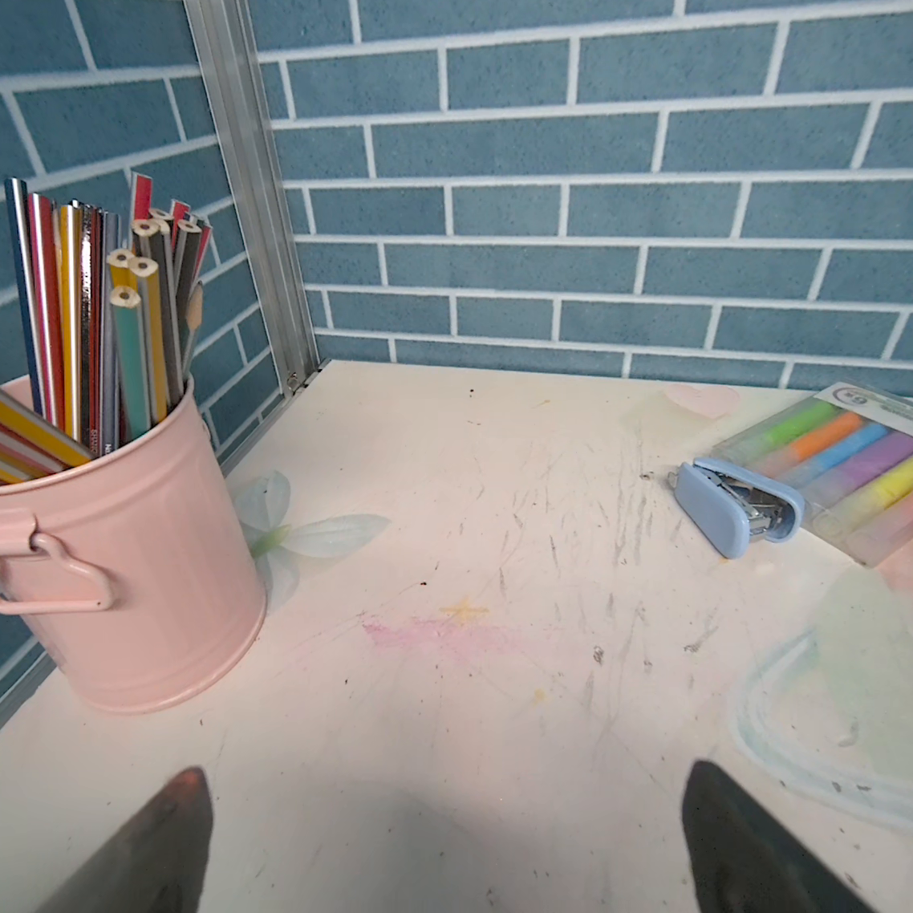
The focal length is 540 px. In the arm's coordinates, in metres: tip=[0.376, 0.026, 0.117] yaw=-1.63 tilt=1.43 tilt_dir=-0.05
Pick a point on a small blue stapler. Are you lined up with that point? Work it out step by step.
Small blue stapler: at (736, 505)
Spot straight below the gripper: below the picture
Gap right in the picture ≈ 0.150 m
Gap up in the picture ≈ 0.169 m
Picture right, in the arm's axes = (cos(yaw), sin(yaw)) = (cos(-1.63), sin(-1.63)) = (-0.059, -0.998)
Picture up, in the arm's axes = (-sin(yaw), cos(yaw)) = (0.998, -0.059)
Move = gap right · picture right + gap up · picture up = 0.150 · (-0.059, -0.998) + 0.169 · (0.998, -0.059) = (0.160, -0.160) m
New position = tip + move = (0.376, 0.026) + (0.160, -0.160) = (0.536, -0.134) m
Length of the move = √(0.160² + (-0.160)²) = 0.226 m
Lined up (within 0.02 m)? 0.226 ≥ 0.02, so no
